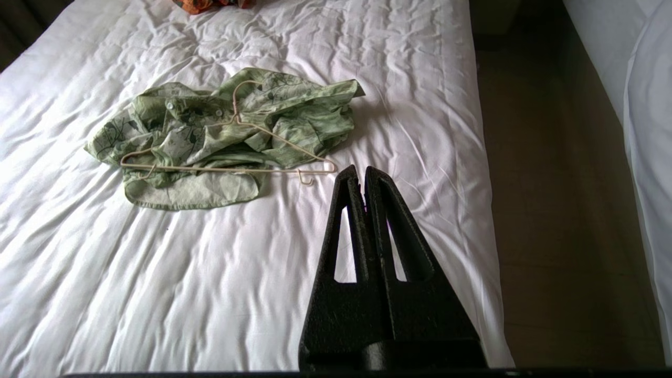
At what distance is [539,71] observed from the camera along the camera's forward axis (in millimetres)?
1715

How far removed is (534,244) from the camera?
1.21 meters

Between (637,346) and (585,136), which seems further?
(585,136)

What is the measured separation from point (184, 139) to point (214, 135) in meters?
0.05

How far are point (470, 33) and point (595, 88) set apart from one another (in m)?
0.79

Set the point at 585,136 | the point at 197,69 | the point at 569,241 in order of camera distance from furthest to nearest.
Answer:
the point at 585,136 → the point at 569,241 → the point at 197,69

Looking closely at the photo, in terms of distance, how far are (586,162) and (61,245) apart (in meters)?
1.70

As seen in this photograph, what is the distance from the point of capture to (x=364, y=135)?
68.0cm

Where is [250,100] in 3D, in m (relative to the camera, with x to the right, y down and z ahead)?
(-0.184, -0.192, 0.721)

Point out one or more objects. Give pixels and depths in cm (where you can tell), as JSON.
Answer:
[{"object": "hanger", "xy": [230, 169]}, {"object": "shirt", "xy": [226, 131], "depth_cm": 64.8}]

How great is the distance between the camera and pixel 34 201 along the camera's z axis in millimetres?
603

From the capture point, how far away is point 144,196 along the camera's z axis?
24.06 inches

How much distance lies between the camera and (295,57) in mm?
833

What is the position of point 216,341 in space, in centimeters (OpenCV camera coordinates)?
(-17.3, 21.5, 48.3)

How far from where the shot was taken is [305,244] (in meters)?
0.56

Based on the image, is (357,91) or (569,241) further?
(569,241)

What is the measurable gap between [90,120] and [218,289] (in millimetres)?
502

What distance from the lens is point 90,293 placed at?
519 millimetres
